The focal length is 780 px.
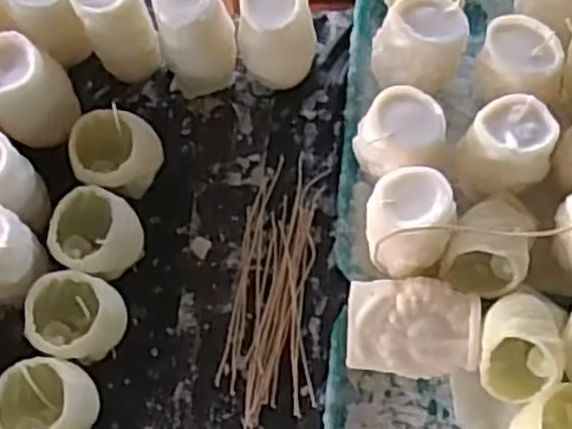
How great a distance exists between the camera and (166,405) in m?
0.655

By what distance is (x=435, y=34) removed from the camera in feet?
2.235

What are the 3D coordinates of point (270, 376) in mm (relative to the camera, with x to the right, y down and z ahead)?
(-13, 137, 659)

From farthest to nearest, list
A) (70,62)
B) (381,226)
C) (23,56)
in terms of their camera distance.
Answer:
1. (70,62)
2. (23,56)
3. (381,226)

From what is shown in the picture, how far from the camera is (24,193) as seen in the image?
26.06 inches

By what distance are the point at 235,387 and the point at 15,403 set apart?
17.5 centimetres

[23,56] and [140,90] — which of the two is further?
[140,90]

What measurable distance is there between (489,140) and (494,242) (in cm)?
8.4

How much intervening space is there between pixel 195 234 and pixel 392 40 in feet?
0.815

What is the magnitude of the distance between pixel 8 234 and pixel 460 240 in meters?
0.359

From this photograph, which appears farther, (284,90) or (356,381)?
(284,90)

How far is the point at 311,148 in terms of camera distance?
29.27 inches

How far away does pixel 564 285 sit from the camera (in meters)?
0.654

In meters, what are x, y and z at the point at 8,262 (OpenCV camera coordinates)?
(-0.218, 0.038, 0.616)

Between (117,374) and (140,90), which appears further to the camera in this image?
(140,90)

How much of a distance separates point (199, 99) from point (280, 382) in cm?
28.8

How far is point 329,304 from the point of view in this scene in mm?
681

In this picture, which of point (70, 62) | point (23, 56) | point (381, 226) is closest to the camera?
point (381, 226)

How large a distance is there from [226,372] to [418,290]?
179mm

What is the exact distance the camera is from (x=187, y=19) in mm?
677

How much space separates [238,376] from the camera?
0.661m

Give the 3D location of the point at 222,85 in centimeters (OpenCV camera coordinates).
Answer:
(-6.2, -12.6, 76.3)

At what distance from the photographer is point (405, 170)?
24.16 inches
